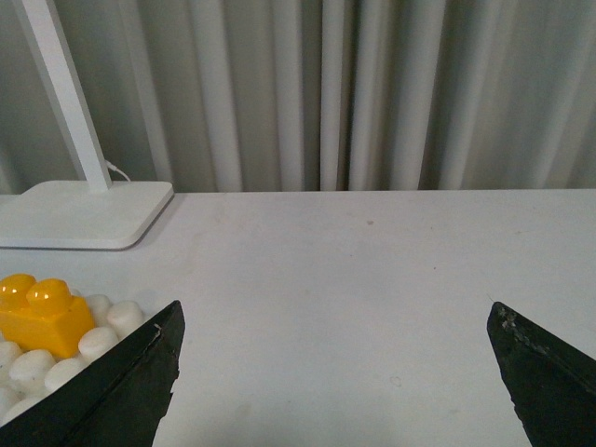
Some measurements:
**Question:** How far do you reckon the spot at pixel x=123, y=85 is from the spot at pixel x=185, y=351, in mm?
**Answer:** ~430 mm.

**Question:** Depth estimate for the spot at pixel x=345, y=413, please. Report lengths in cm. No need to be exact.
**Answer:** ~26 cm.

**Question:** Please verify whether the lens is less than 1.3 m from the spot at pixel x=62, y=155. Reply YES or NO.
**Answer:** YES.

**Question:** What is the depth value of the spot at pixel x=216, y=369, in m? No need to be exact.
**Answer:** ~0.30 m.

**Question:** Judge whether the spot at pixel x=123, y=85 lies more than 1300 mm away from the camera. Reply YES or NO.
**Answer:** NO.

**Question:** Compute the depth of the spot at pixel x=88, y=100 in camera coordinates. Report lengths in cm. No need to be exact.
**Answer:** ~55 cm.

